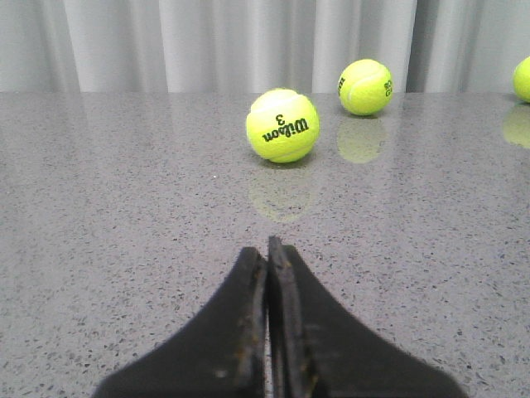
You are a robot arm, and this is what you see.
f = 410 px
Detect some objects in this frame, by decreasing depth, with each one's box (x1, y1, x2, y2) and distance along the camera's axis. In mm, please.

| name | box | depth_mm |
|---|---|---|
| yellow tennis ball | [338, 59, 393, 115] | 479 |
| yellow tennis ball | [246, 89, 320, 163] | 348 |

